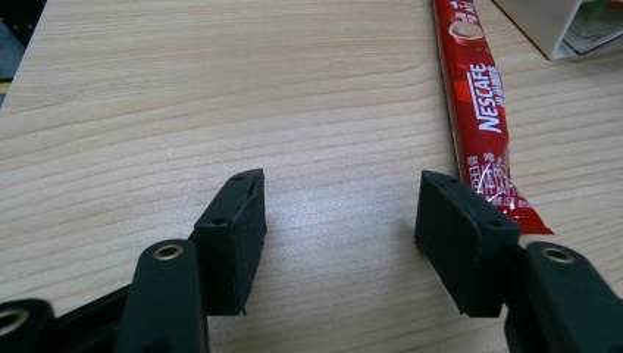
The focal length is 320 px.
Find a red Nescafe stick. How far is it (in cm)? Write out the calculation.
Pixel: (475, 93)
Edges: (453, 130), (504, 112)
Span in pixels = sqrt((504 - 453)**2 + (130 - 112)**2) = 54 px
Real span ~ 1.9 cm
Depth = focal length * real span / span in pixels = 320 * 1.9 / 54 = 11.3 cm
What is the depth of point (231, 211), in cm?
6.9
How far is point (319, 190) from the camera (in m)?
0.116
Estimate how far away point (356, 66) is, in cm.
15.1
